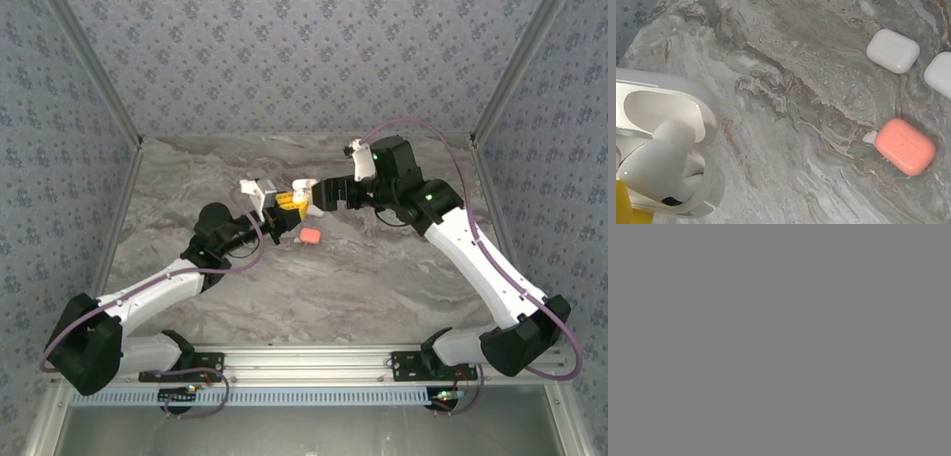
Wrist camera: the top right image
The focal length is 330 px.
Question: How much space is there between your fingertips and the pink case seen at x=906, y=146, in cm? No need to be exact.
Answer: 29

